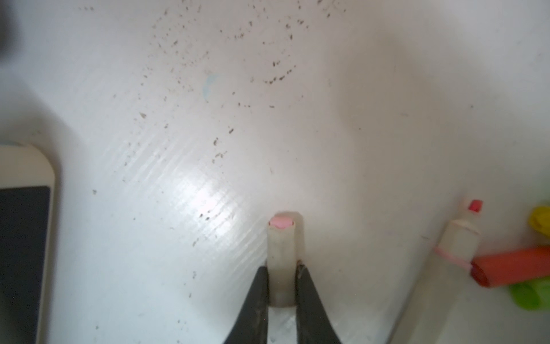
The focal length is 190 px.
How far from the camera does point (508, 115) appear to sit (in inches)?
3.65

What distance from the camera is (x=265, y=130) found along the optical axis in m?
0.093

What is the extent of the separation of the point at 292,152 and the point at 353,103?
0.120 ft

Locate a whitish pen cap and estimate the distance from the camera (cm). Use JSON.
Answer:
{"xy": [281, 247], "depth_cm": 8.8}

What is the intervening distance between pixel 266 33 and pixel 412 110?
0.256 feet

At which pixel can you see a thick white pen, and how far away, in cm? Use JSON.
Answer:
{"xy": [458, 241], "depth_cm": 9.1}

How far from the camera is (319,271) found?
99 mm

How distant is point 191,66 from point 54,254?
11.0cm

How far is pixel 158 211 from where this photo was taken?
3.71 inches

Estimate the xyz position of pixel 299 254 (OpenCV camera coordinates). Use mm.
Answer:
(9, 42, 98)

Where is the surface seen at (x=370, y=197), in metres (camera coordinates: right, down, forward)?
(0.044, 0.014, 0.095)

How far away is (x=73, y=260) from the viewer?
9.5cm

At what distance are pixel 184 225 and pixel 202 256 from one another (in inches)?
0.66

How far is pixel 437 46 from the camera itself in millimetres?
92

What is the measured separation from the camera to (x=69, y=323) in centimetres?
9.7

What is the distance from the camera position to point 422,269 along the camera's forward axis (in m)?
0.098
